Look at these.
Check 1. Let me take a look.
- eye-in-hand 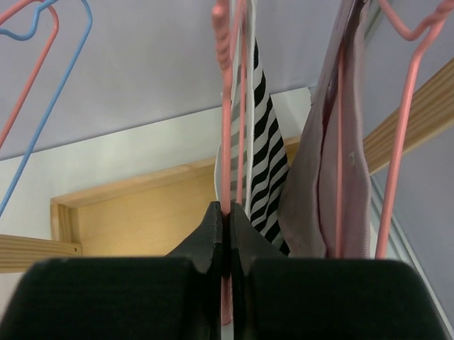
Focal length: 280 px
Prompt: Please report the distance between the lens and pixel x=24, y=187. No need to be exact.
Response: 601 millimeters

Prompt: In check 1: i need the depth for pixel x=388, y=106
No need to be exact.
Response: 552 millimeters

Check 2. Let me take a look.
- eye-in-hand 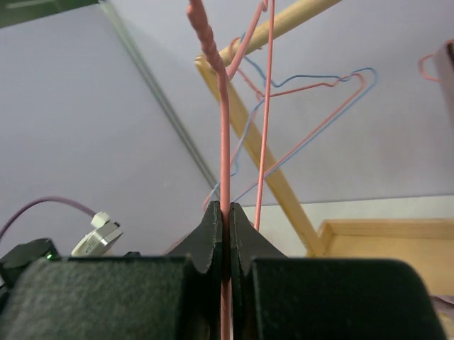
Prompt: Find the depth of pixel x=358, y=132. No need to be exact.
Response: 741 millimeters

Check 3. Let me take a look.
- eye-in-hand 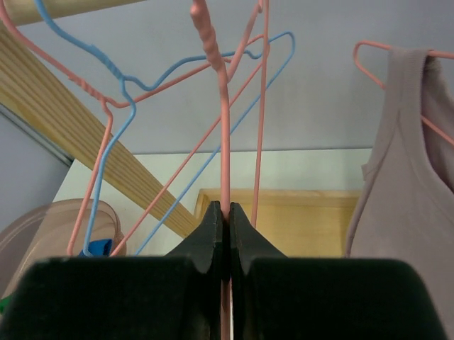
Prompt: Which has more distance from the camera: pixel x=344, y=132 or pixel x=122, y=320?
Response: pixel x=344, y=132

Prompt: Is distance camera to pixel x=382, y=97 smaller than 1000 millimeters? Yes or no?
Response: yes

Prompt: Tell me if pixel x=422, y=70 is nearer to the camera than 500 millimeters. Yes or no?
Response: yes

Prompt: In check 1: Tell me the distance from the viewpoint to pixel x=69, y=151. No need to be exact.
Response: 632 millimeters

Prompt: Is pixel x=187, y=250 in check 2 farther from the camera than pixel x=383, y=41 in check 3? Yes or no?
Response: no

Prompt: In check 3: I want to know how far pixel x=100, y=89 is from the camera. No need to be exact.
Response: 640 millimeters

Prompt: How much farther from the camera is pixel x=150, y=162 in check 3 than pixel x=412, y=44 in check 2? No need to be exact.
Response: 262 millimeters

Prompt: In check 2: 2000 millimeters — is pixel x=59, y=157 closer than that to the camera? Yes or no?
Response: yes

